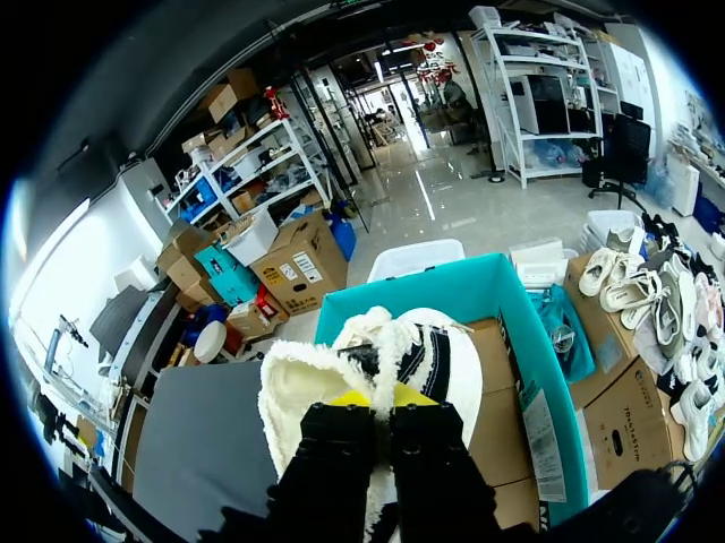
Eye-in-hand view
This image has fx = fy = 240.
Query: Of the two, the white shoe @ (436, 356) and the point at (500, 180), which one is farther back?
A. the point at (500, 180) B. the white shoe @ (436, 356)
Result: A
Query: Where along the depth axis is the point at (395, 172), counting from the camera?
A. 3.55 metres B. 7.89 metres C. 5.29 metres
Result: A
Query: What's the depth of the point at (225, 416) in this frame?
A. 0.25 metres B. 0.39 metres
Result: B
